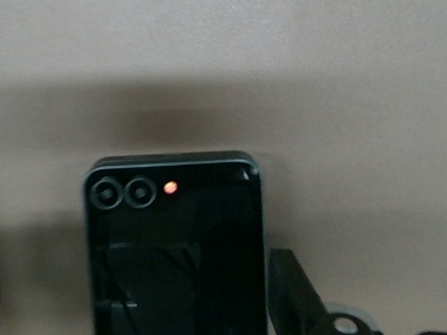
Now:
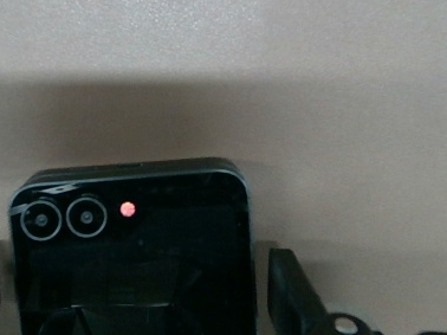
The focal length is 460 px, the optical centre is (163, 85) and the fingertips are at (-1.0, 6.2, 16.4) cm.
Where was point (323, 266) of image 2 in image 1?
[332, 240]
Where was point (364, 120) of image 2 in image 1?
[373, 107]
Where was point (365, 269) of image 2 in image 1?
[367, 243]
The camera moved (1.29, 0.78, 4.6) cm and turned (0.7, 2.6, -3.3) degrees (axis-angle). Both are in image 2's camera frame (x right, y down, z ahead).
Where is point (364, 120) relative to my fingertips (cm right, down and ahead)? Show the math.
Match in image 1: (373, 107)
Lens distortion: small
With the camera's turn undone = (373, 107) rotated by (-0.7, -2.6, 3.3) degrees = (347, 123)
Shift in x = 347 - 364 = -17 px
Pixels from centre = 347 - 163 = 184 px
Depth = (focal length × move right - pixels from centre × move ahead) / shift = (460 × 1.29 - 184 × 4.6) / (-17) = (593.4 - 846.4) / (-17) = -253 / (-17) = 14.9 cm
Right of the camera = (x - centre x) × depth / focal length = (364 - 163) × 14.9 / 460 = 6.5 cm
Down from the camera = (y - centre y) × depth / focal length = (120 - 85) × 14.9 / 460 = 1.1 cm
Offset = (right, down, depth) - fingertips = (6.5, 1.1, 14.9) - (-1.0, 6.2, 16.4) = (7.5, -5.1, -1.5) cm
Is that point where the fingertips would close? no
